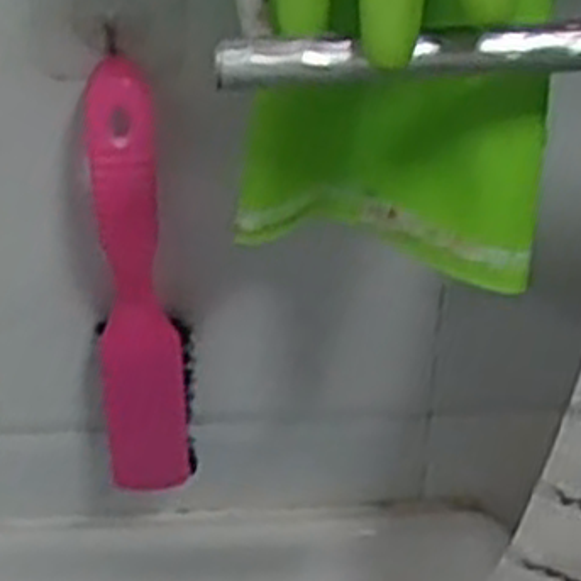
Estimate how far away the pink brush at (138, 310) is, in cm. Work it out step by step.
Edge pixels: (113, 56), (154, 492)
Actual span parallel to the image plane ≈ 19.7 cm
Apparent span = √((154 - 113)² + (492 - 56)²) = 438 px
Focal length ≈ 1270 px
Distance = focal length × actual span / apparent span = 1270 × 19.7 / 438 = 57.1 cm
